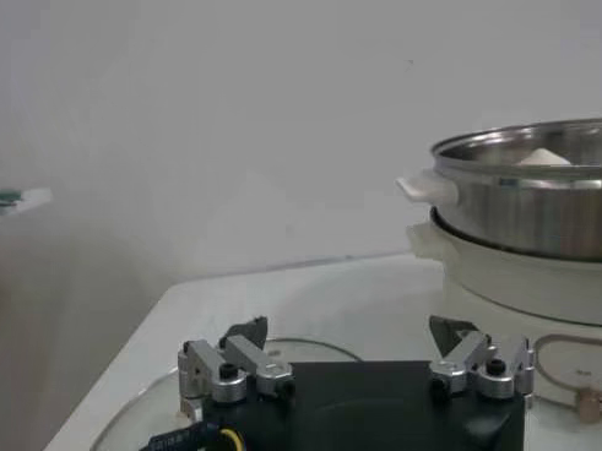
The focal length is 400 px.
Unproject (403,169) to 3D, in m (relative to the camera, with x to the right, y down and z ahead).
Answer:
(0.179, -0.096, 0.689)

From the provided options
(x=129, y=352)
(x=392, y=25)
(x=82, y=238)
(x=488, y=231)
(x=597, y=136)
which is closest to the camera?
(x=488, y=231)

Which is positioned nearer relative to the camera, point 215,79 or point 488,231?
point 488,231

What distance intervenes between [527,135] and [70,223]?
739 mm

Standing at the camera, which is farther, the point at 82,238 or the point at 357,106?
the point at 82,238

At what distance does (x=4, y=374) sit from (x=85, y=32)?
2.198 ft

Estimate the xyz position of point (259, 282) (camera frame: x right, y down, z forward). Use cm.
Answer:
(-7.0, 9.8, 69.8)

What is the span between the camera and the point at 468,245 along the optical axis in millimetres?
353

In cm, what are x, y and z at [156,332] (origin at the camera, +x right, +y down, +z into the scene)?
(-20.6, 15.3, 58.7)

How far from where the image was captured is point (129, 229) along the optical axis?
2.403 feet

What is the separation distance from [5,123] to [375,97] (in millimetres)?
601

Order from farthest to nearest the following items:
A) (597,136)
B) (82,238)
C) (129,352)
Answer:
(82,238) > (129,352) > (597,136)

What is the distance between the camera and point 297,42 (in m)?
0.630

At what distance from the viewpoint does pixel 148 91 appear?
2.166 feet

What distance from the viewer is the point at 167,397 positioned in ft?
1.460

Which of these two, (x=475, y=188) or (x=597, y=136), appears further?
(x=597, y=136)

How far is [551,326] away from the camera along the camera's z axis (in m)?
0.318

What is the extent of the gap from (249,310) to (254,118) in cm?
30.9

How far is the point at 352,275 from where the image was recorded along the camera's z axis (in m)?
0.681

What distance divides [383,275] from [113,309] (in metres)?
0.509

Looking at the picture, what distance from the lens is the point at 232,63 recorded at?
644mm

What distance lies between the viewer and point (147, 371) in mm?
498

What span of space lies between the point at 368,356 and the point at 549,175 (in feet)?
0.928
